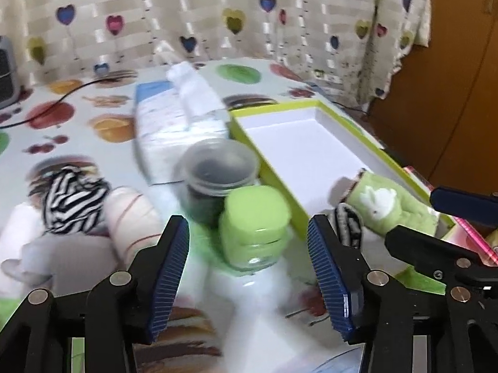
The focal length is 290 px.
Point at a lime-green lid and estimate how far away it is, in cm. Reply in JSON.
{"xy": [256, 212], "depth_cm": 21.4}
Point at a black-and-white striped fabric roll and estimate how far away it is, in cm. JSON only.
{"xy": [72, 201], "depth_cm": 23.5}
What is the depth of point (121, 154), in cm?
34.1
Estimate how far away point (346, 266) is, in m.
0.083
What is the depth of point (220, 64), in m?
0.610
